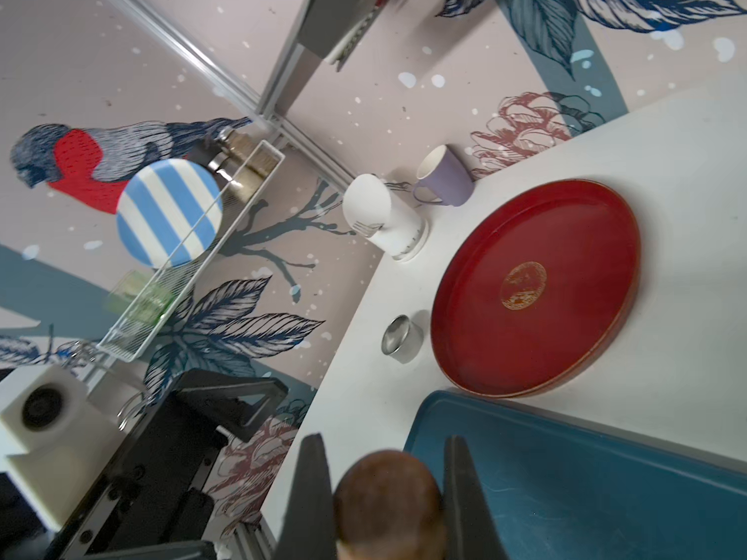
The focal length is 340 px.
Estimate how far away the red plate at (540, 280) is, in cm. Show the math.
True span ≈ 29.2 cm
Opposite edges: (449, 379), (625, 203)
Span in pixels = √((625 - 449)² + (379 - 203)²) = 249 px
Distance = focal length × true span / span in pixels = 340 × 29.2 / 249 = 39.9 cm
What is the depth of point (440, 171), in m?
0.657
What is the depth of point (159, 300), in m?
0.574
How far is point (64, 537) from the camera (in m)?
0.184
